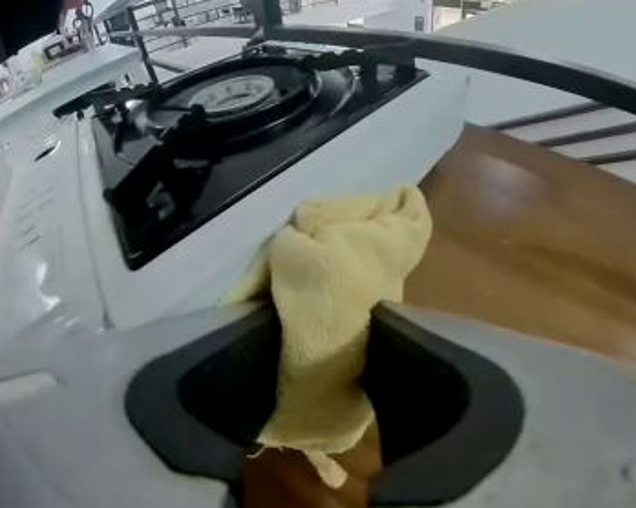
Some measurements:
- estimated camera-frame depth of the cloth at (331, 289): 9.9 centimeters
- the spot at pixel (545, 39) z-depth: 93.6 centimeters
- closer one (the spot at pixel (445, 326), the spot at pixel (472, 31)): the spot at pixel (445, 326)
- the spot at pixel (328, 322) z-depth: 9.8 centimeters
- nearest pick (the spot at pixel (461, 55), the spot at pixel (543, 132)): the spot at pixel (461, 55)
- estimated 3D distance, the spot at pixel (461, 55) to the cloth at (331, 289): 36.9 centimeters
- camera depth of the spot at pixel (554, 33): 88.2 centimeters
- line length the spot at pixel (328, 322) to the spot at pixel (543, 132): 200.2 centimeters
